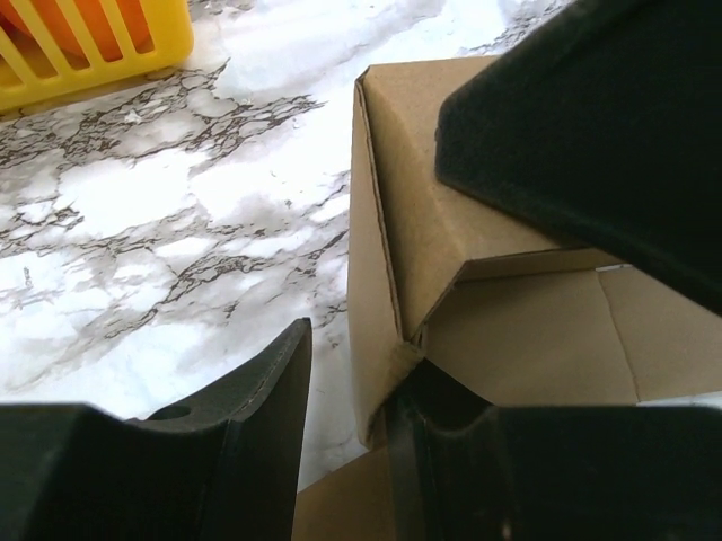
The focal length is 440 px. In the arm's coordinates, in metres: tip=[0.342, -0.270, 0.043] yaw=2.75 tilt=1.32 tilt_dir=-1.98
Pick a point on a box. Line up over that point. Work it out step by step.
Box: at (430, 295)
Where the gripper would land: (345, 331)
Offset right in the picture ≈ 0.012 m
Offset up in the picture ≈ -0.020 m (measured in the arm's xy plane; from this camera angle, the point appears above the landing spot)
Picture right, in the arm's axes = (cos(yaw), sin(yaw)) = (cos(2.75), sin(2.75)) = (-0.924, 0.382)
Picture up, in the arm's axes = (-sin(yaw), cos(yaw)) = (-0.382, -0.924)
Move = offset right × picture right + offset up × picture up = 0.012 × (-0.924, 0.382) + (-0.020) × (-0.382, -0.924) = (-0.003, 0.023) m
Goal = tip + move = (0.342, -0.270) + (-0.003, 0.023) = (0.339, -0.247) m
Length of the move = √((-0.003)² + 0.023²) = 0.023 m
Lined up before moving (within 0.02 m)? 0.023 ≥ 0.02, so no
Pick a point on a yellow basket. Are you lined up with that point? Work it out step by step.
Yellow basket: at (38, 70)
Where the gripper would land: (345, 331)
Offset right in the picture ≈ -0.135 m
Offset up in the picture ≈ 0.115 m
Picture right, in the arm's axes = (cos(yaw), sin(yaw)) = (cos(2.75), sin(2.75)) = (-0.924, 0.382)
Picture up, in the arm's axes = (-sin(yaw), cos(yaw)) = (-0.382, -0.924)
Move = offset right × picture right + offset up × picture up = -0.135 × (-0.924, 0.382) + 0.115 × (-0.382, -0.924) = (0.081, -0.158) m
Goal = tip + move = (0.342, -0.270) + (0.081, -0.158) = (0.423, -0.428) m
Length of the move = √(0.081² + (-0.158)²) = 0.178 m
Lined up (within 0.02 m)? 0.178 ≥ 0.02, so no
